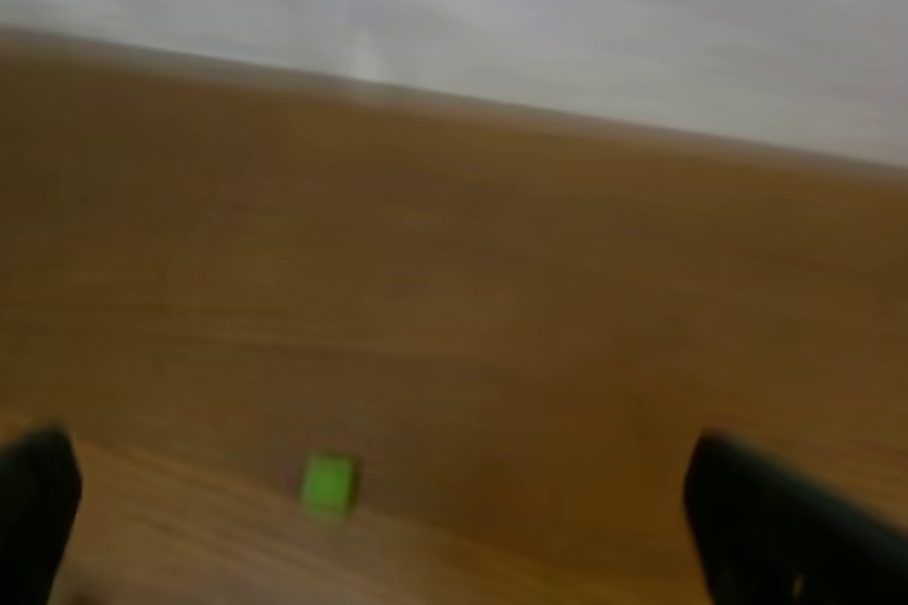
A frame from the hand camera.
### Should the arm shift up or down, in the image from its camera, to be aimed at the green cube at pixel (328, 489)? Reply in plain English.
Looks like down.

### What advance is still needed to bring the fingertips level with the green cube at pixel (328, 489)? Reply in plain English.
The green cube at pixel (328, 489): 19.3cm.

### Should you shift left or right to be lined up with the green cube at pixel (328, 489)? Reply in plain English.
left

